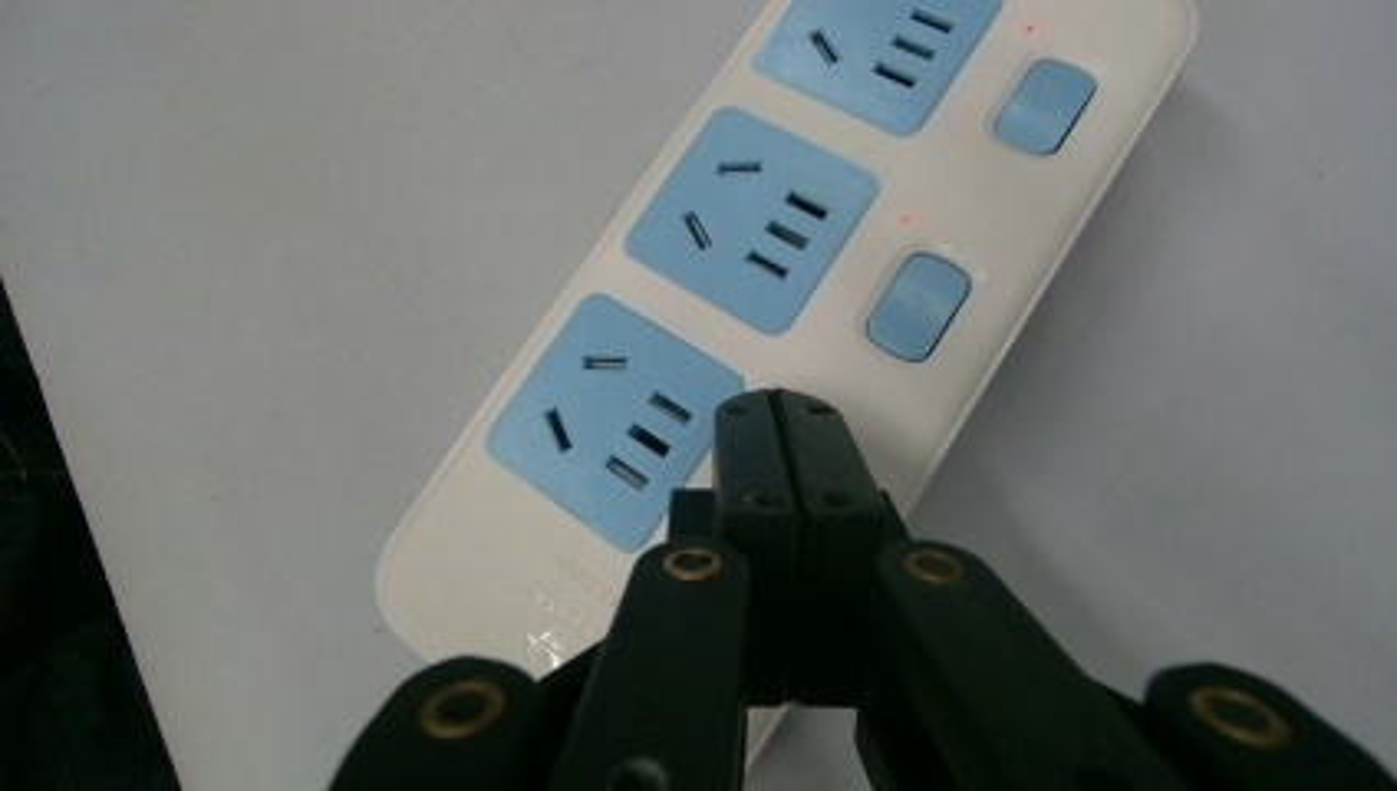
In this photo, the way the blue switch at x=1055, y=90 must go, left or right, to reach the power strip is left.
The answer for where the blue switch is vertically in the image relative to the power strip is up.
